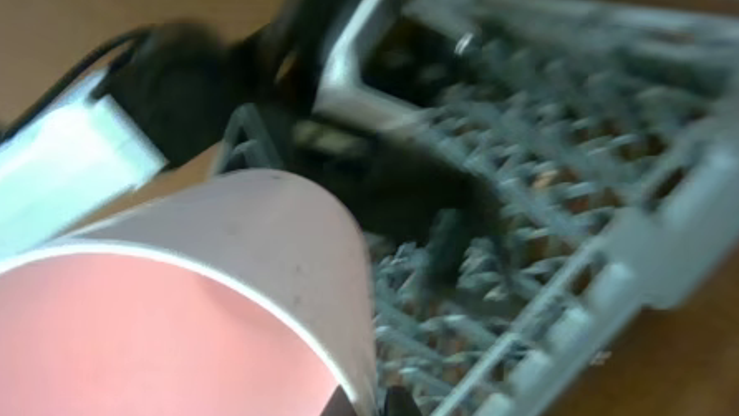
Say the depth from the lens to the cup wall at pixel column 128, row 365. Somewhere near 0.130 metres.
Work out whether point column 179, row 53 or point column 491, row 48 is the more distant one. The farther one is point column 491, row 48.
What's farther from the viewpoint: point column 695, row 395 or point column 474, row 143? Point column 474, row 143, by depth.
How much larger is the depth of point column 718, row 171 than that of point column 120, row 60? Around 0.057 metres deeper.
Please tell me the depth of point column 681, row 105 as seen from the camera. Around 0.432 metres.
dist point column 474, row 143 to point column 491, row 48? It's about 0.117 metres.
